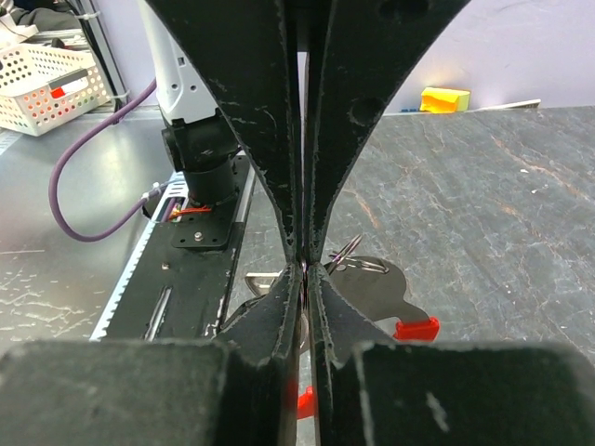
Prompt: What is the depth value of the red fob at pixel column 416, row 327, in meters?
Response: Around 0.177m.

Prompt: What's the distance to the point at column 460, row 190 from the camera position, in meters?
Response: 0.533m from the camera.

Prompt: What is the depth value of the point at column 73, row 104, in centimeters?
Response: 78.4cm, roughly.

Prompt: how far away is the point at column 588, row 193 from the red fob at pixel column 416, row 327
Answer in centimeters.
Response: Around 46.6cm.

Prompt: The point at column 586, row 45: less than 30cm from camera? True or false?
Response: False

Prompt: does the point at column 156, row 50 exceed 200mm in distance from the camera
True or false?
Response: True

